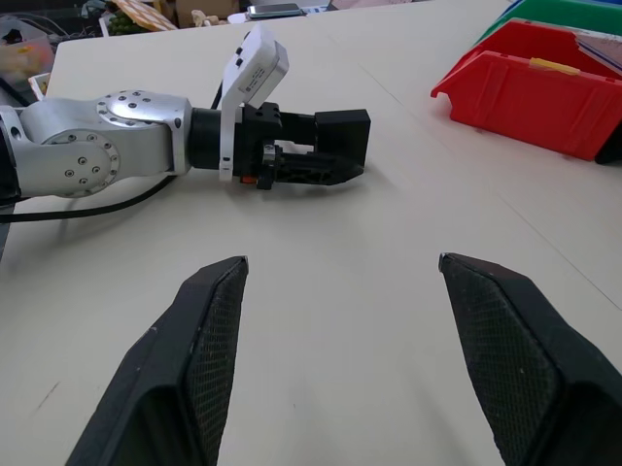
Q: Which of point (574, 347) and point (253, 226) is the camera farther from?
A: point (253, 226)
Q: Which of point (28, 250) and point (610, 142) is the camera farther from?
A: point (610, 142)
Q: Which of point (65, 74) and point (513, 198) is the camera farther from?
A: point (65, 74)
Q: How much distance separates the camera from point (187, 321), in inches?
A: 2.7 inches
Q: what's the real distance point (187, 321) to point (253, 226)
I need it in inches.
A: 9.1 inches
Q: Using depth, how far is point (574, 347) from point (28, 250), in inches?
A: 12.8 inches
